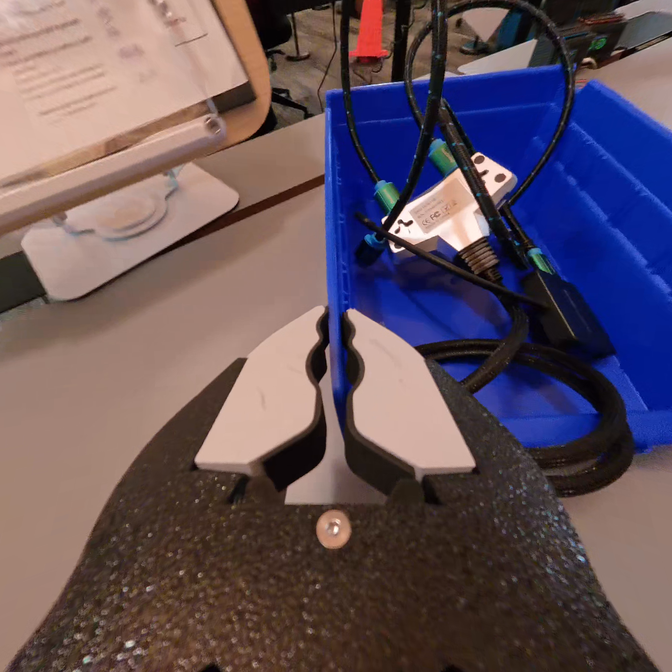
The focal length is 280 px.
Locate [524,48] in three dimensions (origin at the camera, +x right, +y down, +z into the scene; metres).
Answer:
(0.367, -0.560, 0.550)

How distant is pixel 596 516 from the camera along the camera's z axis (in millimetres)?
159

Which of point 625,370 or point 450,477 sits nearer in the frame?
point 450,477

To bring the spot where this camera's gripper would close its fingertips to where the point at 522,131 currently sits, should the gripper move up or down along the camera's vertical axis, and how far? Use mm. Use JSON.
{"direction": "up", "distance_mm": 180}

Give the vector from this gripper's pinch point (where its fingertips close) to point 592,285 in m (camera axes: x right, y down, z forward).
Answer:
(0.198, -0.028, 0.074)

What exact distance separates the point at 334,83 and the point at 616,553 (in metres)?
3.221

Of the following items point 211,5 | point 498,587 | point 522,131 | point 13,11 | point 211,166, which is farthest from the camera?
point 211,166

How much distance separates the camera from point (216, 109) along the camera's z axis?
9.00 inches

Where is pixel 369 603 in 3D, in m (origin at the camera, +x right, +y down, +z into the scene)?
(0.005, 0.039, 0.041)

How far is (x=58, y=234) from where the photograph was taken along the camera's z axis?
13.21 inches

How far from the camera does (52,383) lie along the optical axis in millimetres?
233

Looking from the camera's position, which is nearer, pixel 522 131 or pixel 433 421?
pixel 433 421

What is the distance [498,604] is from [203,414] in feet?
0.229

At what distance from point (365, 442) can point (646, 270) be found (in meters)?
0.233

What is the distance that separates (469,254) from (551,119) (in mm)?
171

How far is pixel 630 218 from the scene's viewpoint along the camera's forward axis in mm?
191

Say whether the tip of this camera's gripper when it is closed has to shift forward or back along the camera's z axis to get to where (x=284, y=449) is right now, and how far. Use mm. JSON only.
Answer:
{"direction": "back", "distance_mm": 77}

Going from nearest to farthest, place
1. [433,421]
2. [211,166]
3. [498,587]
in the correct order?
1. [498,587]
2. [433,421]
3. [211,166]

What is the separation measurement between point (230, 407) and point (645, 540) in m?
0.229

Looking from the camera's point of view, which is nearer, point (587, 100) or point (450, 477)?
point (450, 477)

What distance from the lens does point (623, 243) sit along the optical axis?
194 mm

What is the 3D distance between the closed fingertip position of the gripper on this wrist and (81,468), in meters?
0.210

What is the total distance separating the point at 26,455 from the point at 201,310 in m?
0.158

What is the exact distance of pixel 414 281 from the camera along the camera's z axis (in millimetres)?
250

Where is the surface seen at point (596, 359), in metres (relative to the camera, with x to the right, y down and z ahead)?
(0.184, 0.016, 0.199)

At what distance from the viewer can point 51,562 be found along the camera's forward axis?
0.167 metres

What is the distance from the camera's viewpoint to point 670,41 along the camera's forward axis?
1.699 feet
